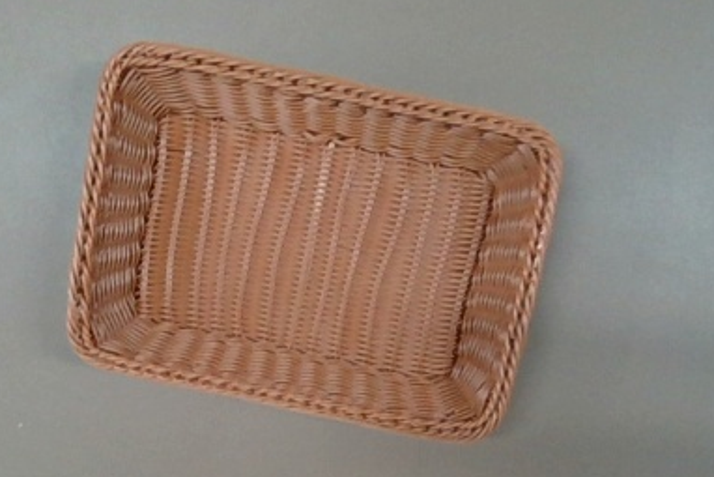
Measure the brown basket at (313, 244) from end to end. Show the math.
True size ~ 34.3 cm
Opposite edges: (85, 194), (535, 290)
Size in the image = sqrt((535 - 85)**2 + (290 - 194)**2) = 460 px
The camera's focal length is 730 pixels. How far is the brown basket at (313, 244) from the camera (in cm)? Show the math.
Depth = focal length * true size / size in the image = 730 * 34.3 / 460 = 54.4 cm
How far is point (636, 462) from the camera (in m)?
0.623
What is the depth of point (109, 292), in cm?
58.1
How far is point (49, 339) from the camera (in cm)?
62.2
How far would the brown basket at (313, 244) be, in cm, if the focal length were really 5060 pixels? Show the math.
Depth = focal length * true size / size in the image = 5060 * 34.3 / 460 = 377.3 cm
